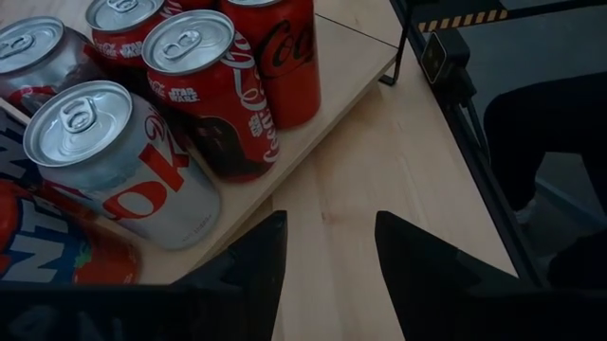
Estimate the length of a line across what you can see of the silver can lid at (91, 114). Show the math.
Physical size: about 5.2 cm
Endpoints: (29, 156), (126, 91)
Size in pixels = sqrt((126 - 29)^2 + (156 - 91)^2) = 117 px
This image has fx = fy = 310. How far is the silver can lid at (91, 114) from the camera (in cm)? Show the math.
Depth = focal length * physical size / size in pixels = 310 * 5.2 / 117 = 13.8 cm
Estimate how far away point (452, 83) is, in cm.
32.1
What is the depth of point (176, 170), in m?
0.173
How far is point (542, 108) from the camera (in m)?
0.575
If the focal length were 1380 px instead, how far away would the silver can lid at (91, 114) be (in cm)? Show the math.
Depth = focal length * physical size / size in pixels = 1380 * 5.2 / 117 = 61.3 cm
